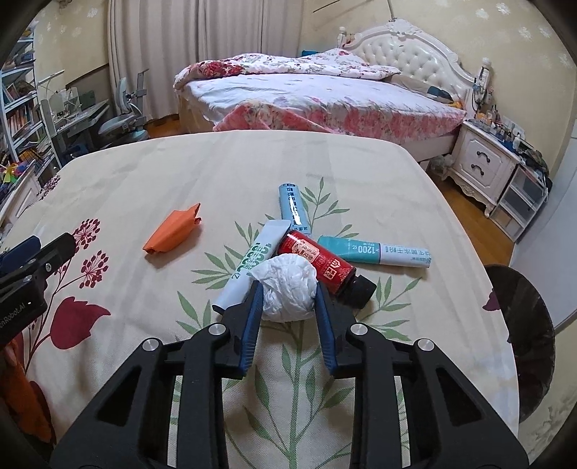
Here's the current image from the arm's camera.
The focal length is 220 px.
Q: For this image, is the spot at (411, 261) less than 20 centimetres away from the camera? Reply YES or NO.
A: YES
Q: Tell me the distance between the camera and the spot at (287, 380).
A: 10.7 centimetres
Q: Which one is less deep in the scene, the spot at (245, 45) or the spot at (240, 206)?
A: The spot at (240, 206)
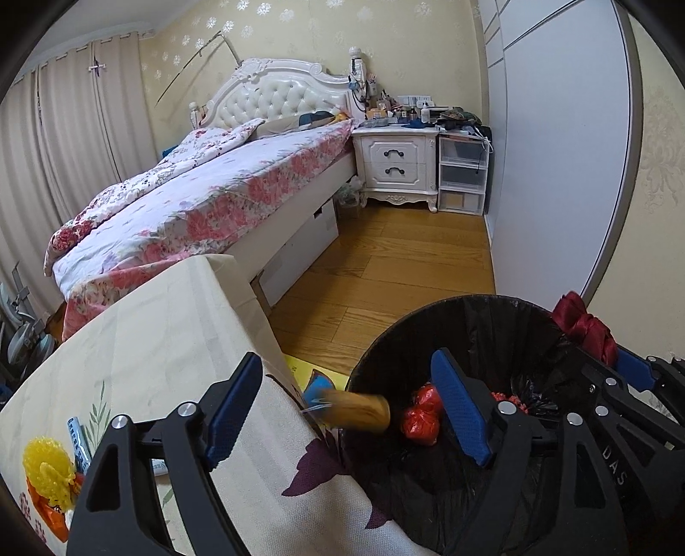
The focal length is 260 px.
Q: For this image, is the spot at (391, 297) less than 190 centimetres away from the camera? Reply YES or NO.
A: YES
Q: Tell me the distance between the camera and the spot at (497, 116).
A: 101.5 centimetres
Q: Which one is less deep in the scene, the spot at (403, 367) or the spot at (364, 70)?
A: The spot at (403, 367)
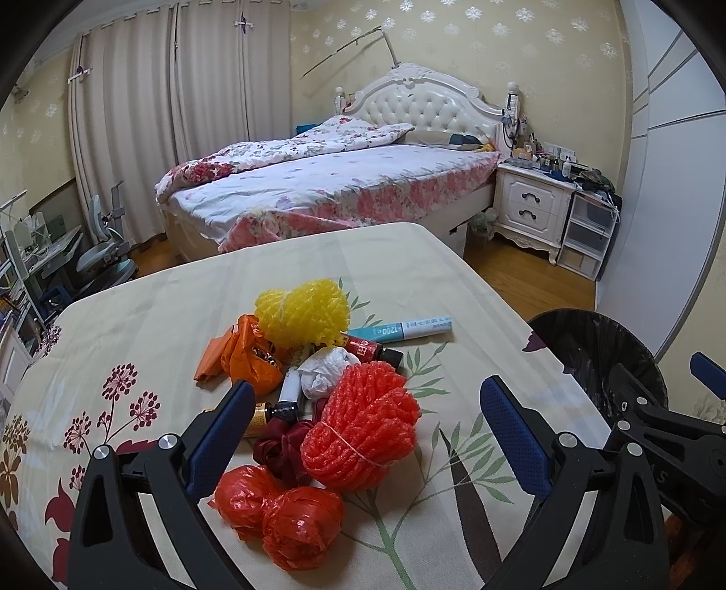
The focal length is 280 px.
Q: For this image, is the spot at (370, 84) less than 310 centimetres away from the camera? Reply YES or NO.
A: YES
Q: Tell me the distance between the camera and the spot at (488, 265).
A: 153.6 centimetres
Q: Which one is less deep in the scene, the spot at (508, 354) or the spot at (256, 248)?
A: The spot at (508, 354)
